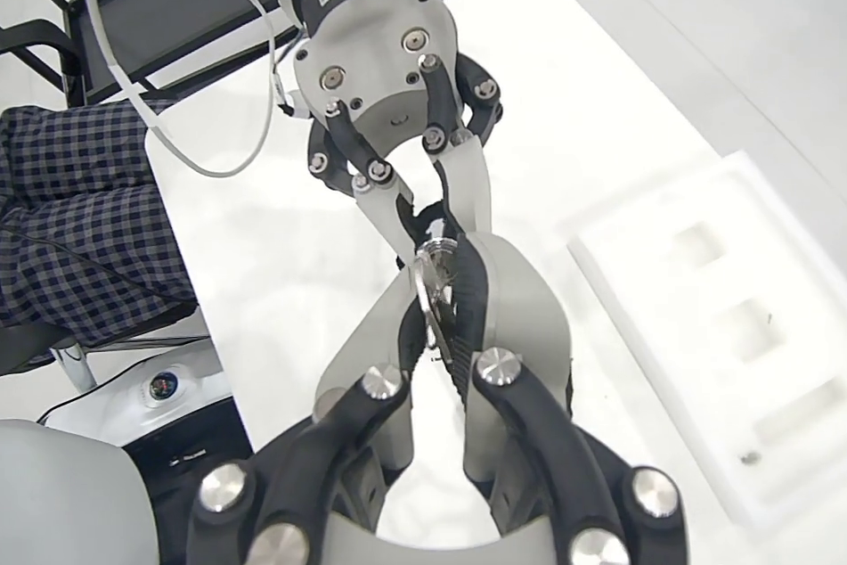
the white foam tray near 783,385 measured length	313 millimeters.
